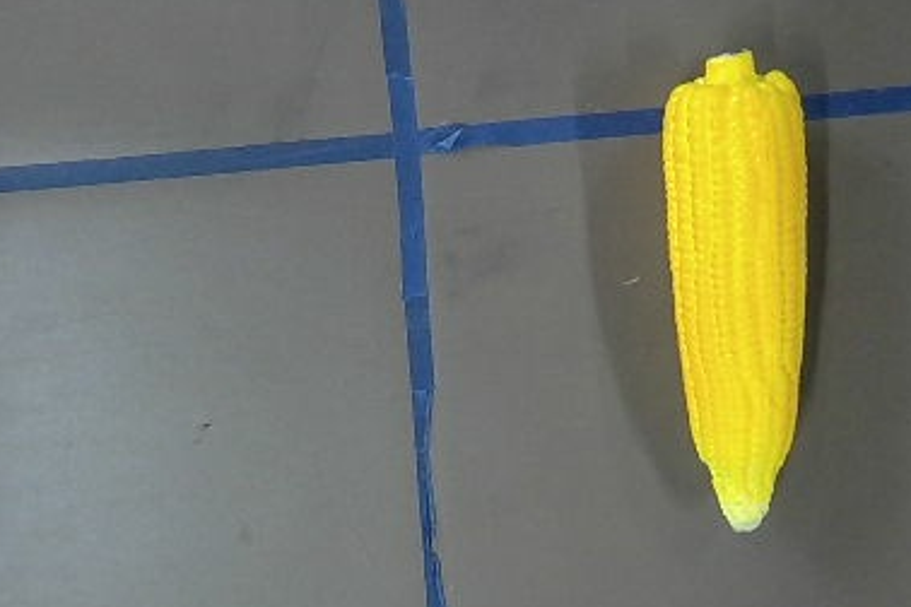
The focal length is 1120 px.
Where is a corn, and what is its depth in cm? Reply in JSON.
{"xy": [736, 169], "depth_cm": 40.0}
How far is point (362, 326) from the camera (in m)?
0.462
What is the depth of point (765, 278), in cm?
41.0
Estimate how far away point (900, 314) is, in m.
0.461
